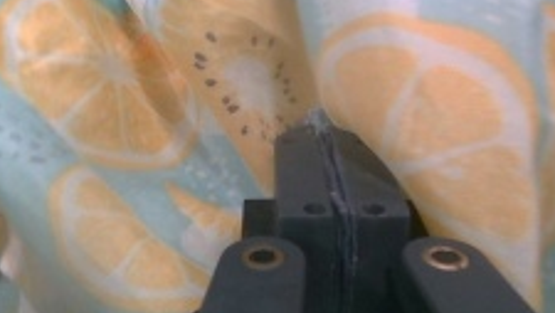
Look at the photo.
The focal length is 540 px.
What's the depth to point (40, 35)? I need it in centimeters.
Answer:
14.2 cm.
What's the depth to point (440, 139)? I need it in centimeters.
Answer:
8.8 cm.
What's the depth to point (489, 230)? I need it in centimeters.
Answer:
8.5 cm.
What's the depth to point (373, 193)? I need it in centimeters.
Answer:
8.4 cm.
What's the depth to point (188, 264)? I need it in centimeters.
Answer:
11.0 cm.
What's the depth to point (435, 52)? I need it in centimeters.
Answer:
8.9 cm.
